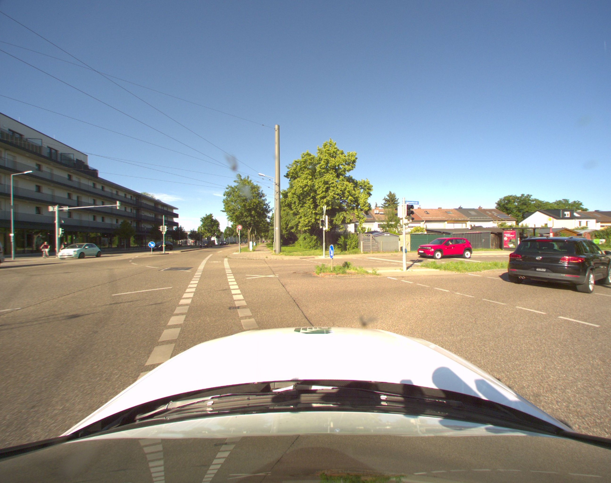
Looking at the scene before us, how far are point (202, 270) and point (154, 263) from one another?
5.70 m

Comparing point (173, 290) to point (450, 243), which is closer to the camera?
point (173, 290)

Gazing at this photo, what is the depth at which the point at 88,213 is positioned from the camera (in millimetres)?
39533

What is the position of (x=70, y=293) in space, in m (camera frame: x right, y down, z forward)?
(-6.72, 1.47, 6.43)

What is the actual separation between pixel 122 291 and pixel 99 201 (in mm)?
49529

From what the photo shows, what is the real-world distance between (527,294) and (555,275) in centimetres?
119

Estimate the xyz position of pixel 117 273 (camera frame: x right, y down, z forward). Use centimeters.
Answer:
(-844, 145, 1002)

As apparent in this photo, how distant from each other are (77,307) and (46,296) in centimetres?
186

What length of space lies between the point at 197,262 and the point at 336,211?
1251 cm

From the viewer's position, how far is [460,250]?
17.1 metres

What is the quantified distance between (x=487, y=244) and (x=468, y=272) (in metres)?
19.0

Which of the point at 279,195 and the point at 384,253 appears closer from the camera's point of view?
the point at 384,253

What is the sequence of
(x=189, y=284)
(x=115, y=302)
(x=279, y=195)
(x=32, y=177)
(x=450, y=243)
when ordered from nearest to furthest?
(x=115, y=302), (x=189, y=284), (x=450, y=243), (x=279, y=195), (x=32, y=177)

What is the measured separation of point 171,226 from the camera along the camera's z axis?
7638cm

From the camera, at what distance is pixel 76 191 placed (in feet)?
117

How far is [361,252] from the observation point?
2120cm

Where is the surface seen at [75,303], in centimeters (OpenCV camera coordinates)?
(-557, 148, 543)

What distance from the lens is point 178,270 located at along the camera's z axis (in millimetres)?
11163

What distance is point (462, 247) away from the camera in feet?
56.1

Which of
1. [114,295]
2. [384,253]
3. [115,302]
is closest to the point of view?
[115,302]

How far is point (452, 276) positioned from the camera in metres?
9.36

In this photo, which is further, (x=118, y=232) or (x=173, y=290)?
(x=118, y=232)

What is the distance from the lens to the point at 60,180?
3417cm
